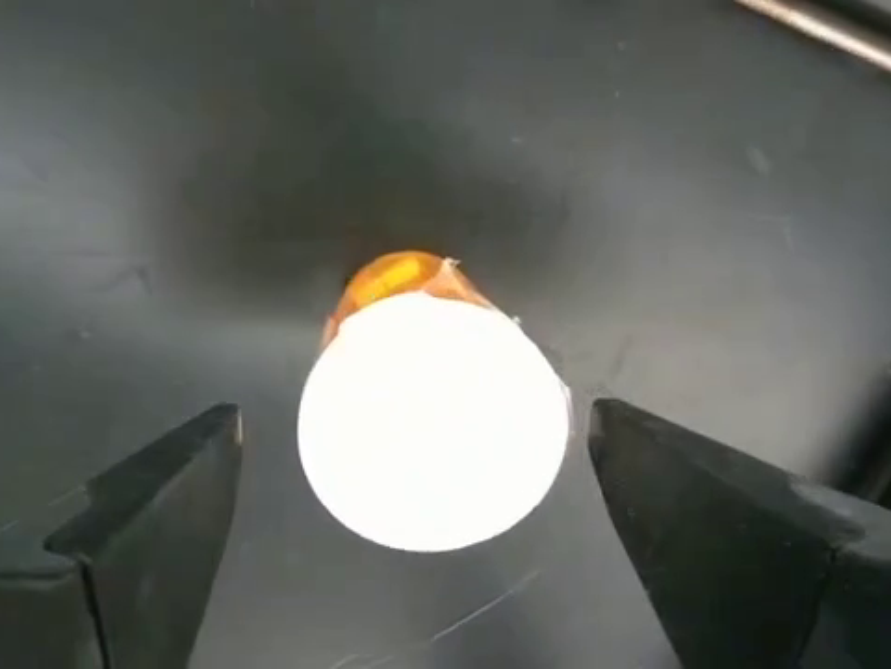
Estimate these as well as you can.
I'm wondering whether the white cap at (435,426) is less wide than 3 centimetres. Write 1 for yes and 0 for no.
0
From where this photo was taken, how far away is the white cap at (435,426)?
10.2 centimetres
